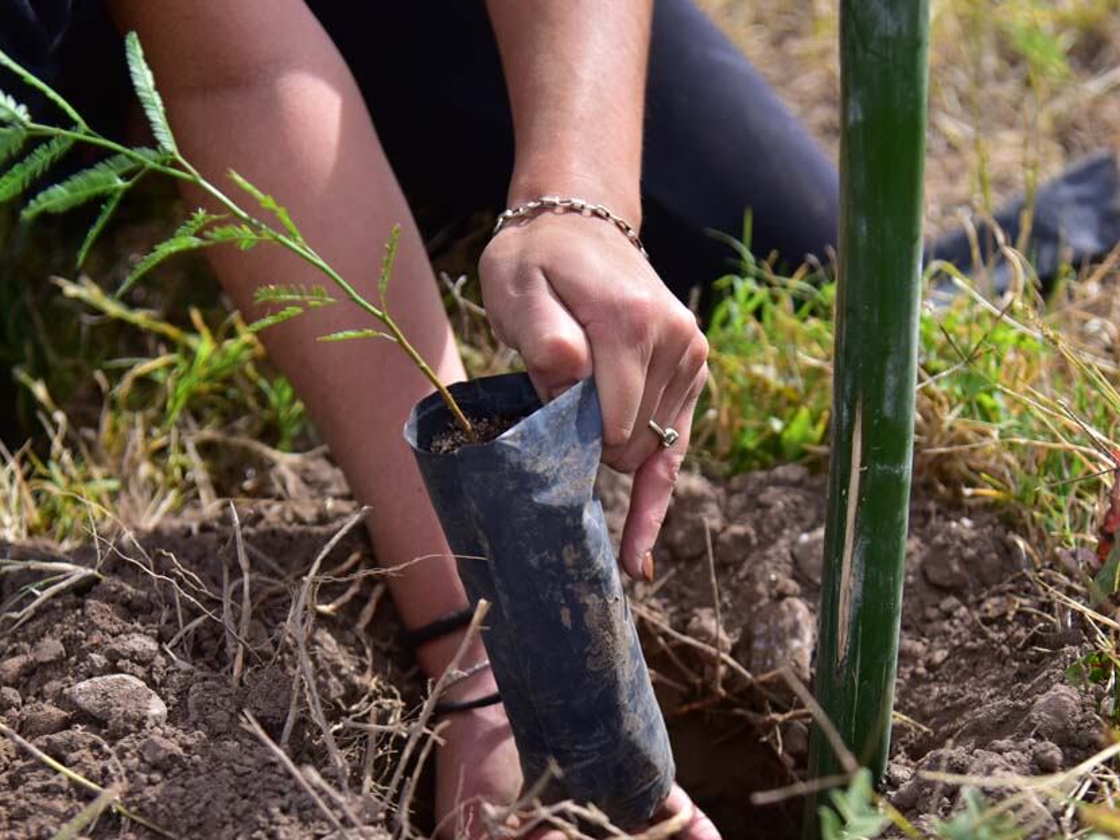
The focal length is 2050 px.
[request] Which would need a longer box to fit in, the beaded bracelet at x=570, y=207 or the black plastic planting bag at x=548, y=591?
[reply] the black plastic planting bag
